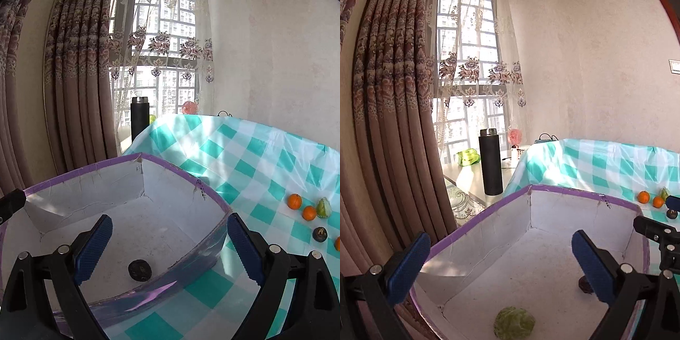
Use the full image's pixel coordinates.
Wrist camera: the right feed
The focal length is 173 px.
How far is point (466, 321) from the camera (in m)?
0.206
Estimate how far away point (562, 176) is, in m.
0.501
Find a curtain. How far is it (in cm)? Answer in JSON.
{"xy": [390, 140], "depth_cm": 57.9}
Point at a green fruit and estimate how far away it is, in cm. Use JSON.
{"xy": [514, 324], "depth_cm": 17.3}
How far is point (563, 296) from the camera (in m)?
0.231
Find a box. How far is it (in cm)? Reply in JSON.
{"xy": [558, 213], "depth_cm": 36.5}
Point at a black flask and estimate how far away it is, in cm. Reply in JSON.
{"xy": [490, 163], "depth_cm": 54.7}
